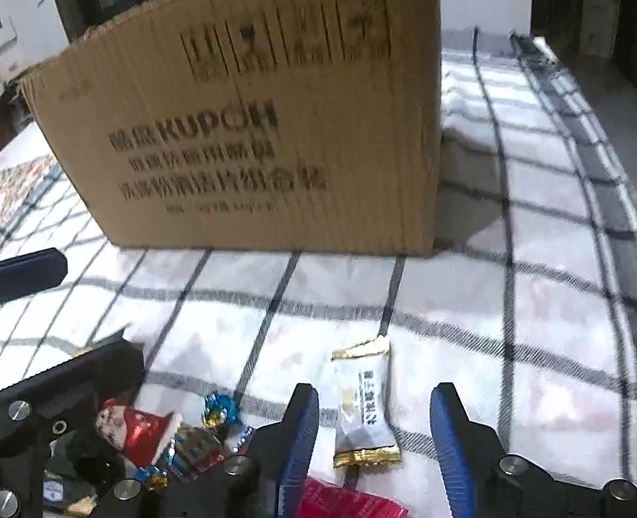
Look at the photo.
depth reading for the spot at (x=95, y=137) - 0.181 metres.
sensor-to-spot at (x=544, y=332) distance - 0.151 metres.
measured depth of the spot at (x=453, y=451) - 0.080 metres.
